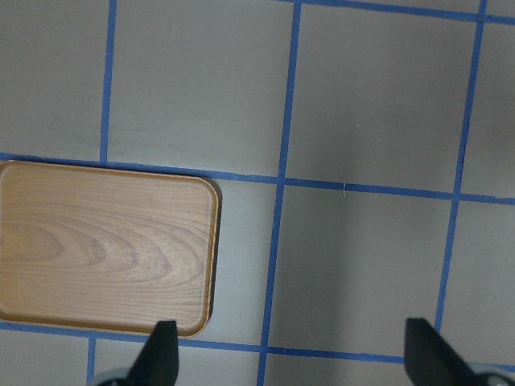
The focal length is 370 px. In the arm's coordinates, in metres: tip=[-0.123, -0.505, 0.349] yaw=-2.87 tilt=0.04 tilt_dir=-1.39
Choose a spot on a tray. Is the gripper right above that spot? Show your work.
Tray: pixel (108, 249)
Spot straight below the gripper: (268, 218)
Gap right in the image ≈ -0.220 m
Gap up in the image ≈ -0.040 m
Image right, in the arm's axes = (cos(yaw), sin(yaw)) = (cos(-2.87), sin(-2.87)) = (-0.963, -0.268)
Image up, in the arm's axes = (-sin(yaw), cos(yaw)) = (0.268, -0.963)
Move = gap right × image right + gap up × image up = -0.220 × (-0.963, -0.268) + (-0.040) × (0.268, -0.963) = (0.201, 0.097) m
Target = tip + move = (-0.123, -0.505) + (0.201, 0.097) = (0.078, -0.408) m
Distance to move = √(0.201² + 0.097²) = 0.223 m
Lined up (within 0.02 m)? 0.223 ≥ 0.02, so no
